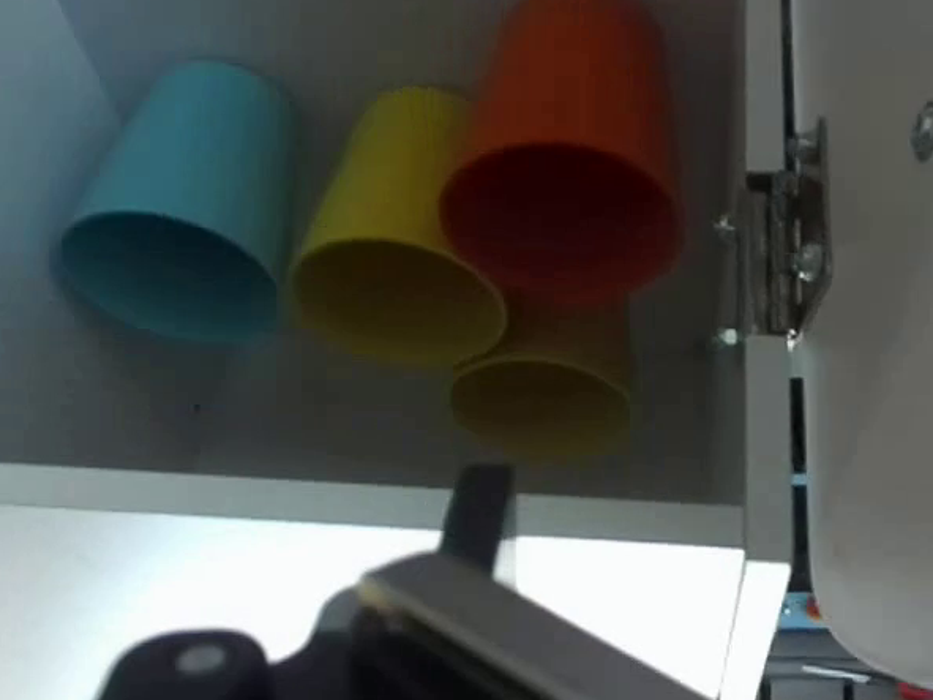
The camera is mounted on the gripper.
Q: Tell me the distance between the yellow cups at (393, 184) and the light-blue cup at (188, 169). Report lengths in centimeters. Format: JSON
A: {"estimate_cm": 6.9}
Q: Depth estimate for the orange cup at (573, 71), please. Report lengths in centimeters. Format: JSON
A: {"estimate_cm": 35.9}
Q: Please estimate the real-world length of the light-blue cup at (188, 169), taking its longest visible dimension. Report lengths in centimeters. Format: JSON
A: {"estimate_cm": 10.3}
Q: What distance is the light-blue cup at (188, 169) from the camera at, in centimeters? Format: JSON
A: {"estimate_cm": 39.4}
